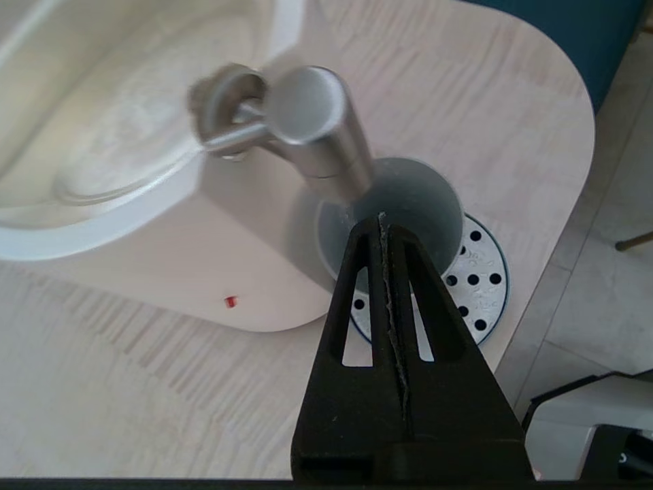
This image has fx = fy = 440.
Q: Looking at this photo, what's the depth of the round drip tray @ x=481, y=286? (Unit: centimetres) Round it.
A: 32 centimetres
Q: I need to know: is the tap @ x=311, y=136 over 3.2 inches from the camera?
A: yes
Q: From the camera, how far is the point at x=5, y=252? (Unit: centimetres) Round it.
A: 18 centimetres
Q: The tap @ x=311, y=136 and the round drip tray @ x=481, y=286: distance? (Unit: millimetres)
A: 233 millimetres
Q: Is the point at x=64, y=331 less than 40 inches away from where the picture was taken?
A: yes
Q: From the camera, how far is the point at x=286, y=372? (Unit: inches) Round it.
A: 15 inches
